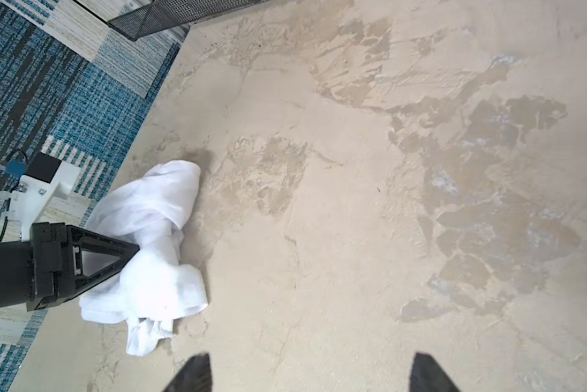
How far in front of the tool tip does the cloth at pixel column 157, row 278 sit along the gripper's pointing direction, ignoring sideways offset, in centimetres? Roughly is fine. 23 cm
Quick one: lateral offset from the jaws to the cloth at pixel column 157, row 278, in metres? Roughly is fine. left: 0.16 m
